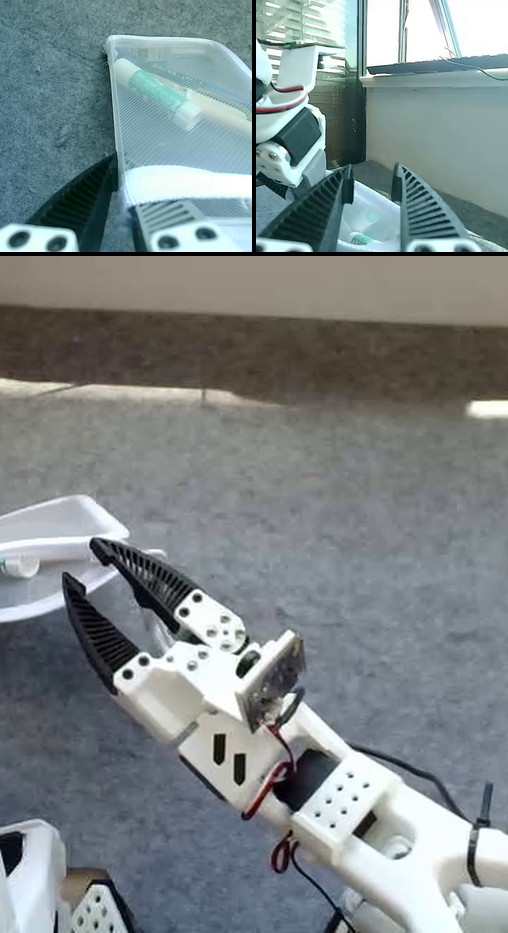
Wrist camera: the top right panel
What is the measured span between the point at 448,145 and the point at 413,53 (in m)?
0.456

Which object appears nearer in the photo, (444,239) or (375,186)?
(444,239)

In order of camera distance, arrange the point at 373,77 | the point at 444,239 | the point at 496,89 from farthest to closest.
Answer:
1. the point at 373,77
2. the point at 496,89
3. the point at 444,239

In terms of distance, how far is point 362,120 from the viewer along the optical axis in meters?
0.757

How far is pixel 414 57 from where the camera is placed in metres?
0.874

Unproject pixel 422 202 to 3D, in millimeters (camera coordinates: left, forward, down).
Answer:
(-16, 95, 31)

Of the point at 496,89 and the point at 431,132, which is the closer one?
the point at 496,89

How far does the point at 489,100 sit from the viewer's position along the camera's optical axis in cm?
45.3

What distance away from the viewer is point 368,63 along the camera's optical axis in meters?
0.743

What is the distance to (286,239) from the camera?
0.073 m

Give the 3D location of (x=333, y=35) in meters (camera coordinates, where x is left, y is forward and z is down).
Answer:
(0.145, 0.703, -0.269)

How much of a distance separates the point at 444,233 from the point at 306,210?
50 millimetres

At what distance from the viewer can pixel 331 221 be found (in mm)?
87

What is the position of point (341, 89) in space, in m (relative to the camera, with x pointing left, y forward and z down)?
(0.127, 0.735, -0.116)

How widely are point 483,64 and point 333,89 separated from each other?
0.440 metres

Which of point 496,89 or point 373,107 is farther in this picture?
point 373,107

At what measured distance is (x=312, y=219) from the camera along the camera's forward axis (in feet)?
0.278

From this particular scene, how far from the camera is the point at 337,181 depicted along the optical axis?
0.111 meters

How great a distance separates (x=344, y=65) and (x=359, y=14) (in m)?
0.158

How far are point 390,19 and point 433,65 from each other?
1.226 feet

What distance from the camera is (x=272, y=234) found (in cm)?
7.4

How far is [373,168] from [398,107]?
0.645 feet

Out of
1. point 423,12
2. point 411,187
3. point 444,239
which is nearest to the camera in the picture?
point 444,239
